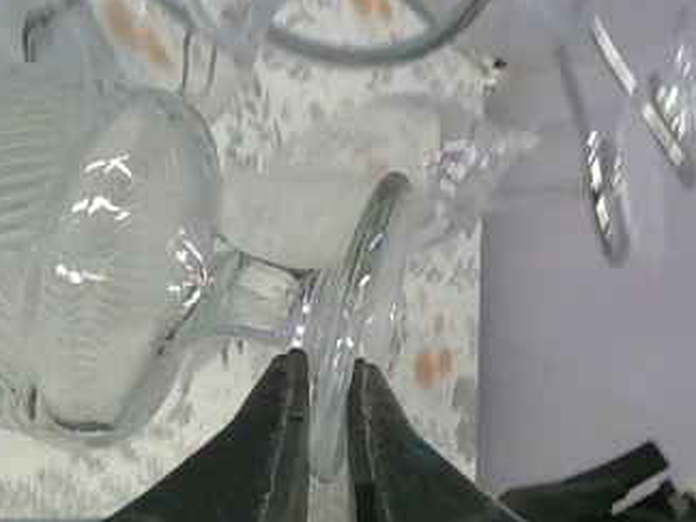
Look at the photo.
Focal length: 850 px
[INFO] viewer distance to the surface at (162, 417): 53.6 centimetres.
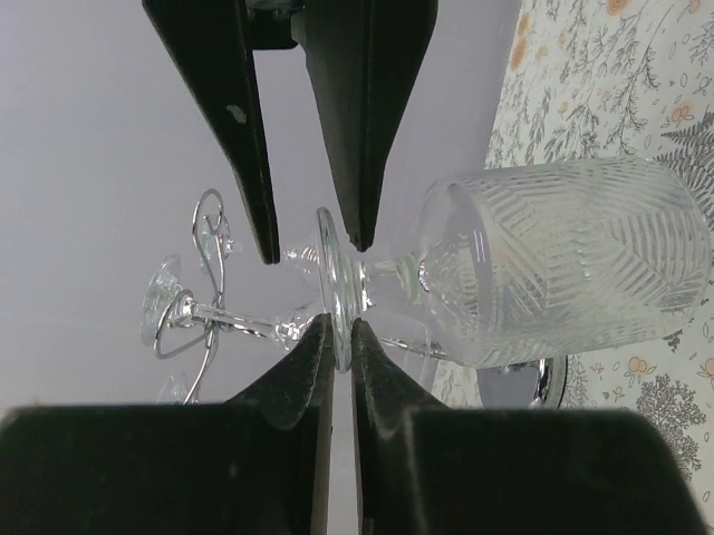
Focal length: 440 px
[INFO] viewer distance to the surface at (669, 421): 27.8 centimetres.
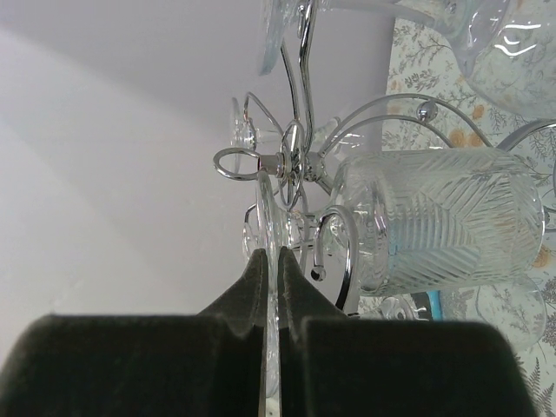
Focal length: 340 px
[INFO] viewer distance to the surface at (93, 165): 68.6 centimetres.
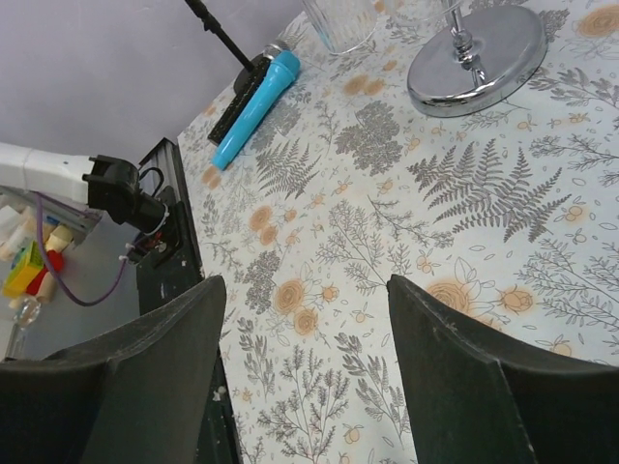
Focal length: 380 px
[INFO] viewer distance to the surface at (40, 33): 70.7 centimetres.
